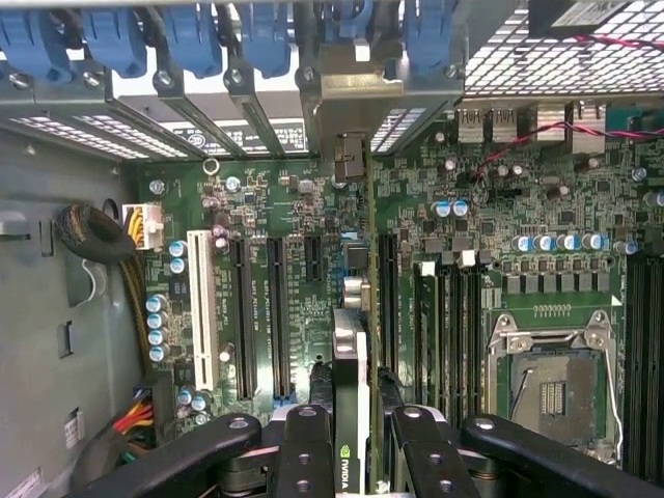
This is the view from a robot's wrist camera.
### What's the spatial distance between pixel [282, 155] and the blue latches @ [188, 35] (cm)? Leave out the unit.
11.9

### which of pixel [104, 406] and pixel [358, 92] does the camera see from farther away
pixel [104, 406]

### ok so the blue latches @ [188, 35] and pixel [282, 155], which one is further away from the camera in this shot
pixel [282, 155]

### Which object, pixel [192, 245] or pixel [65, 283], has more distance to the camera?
pixel [192, 245]

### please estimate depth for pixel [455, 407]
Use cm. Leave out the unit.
23.5

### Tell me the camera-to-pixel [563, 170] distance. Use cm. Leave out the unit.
22.8

